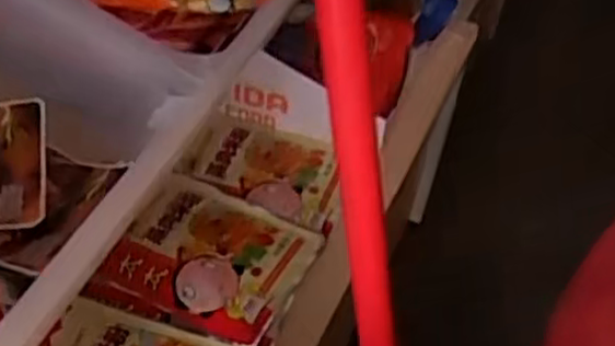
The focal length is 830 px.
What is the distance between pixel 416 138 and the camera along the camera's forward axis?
3.450 feet

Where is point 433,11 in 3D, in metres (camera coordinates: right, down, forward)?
(0.140, -0.182, 0.993)

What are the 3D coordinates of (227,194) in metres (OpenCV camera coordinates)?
(-0.077, 0.021, 0.783)

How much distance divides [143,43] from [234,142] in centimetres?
43.6

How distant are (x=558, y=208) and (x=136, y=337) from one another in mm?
1113

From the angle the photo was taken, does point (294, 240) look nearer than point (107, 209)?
No

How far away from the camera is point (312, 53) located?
2.562 feet

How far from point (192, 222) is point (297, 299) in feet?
0.383

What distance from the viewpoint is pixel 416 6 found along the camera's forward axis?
0.998 m

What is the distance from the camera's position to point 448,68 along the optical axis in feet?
3.429

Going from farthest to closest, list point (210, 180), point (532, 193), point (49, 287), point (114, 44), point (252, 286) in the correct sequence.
point (532, 193) > point (210, 180) > point (252, 286) > point (114, 44) > point (49, 287)

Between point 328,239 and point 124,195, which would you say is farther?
point 328,239

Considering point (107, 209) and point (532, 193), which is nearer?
point (107, 209)

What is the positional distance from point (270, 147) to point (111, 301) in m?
0.262

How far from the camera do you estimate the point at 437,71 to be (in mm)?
1021

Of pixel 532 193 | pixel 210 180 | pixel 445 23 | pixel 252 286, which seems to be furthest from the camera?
pixel 532 193

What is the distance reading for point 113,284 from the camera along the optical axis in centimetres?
67.1

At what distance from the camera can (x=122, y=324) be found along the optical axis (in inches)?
25.71

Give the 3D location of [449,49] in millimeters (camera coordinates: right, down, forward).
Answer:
(163, -143, 1026)

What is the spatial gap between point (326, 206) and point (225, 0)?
1.074ft

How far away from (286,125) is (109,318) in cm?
31.5

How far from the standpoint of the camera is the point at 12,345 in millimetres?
289

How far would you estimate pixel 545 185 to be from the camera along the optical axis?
1.586 meters
